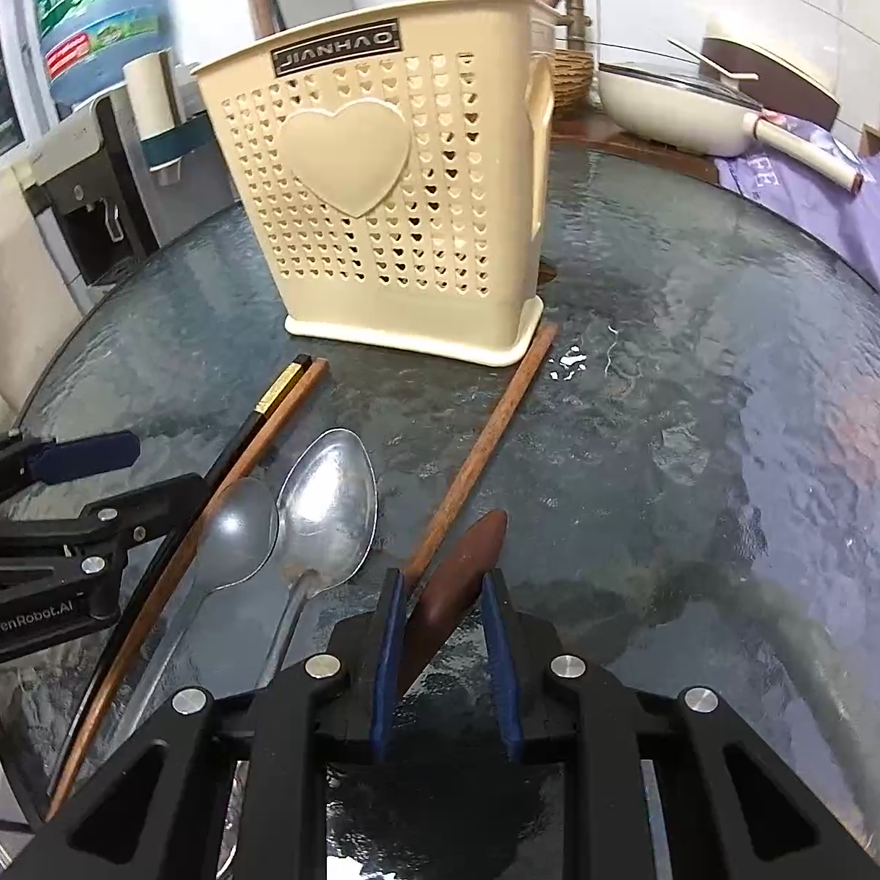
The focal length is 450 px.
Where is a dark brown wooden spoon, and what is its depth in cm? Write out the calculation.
Pixel: (451, 588)
Edges: (425, 585), (465, 613)
Span in pixels = √((465 - 425)² + (613 - 585)²) = 49 px
Actual span ≈ 1.4 cm
Depth = focal length · actual span / span in pixels = 450 · 1.4 / 49 = 12.9 cm
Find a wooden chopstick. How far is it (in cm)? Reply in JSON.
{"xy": [315, 373], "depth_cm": 20.3}
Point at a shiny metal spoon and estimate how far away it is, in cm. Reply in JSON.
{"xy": [238, 540], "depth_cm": 14.9}
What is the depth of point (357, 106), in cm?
11.5
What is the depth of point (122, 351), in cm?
25.7
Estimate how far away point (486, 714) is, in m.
0.11
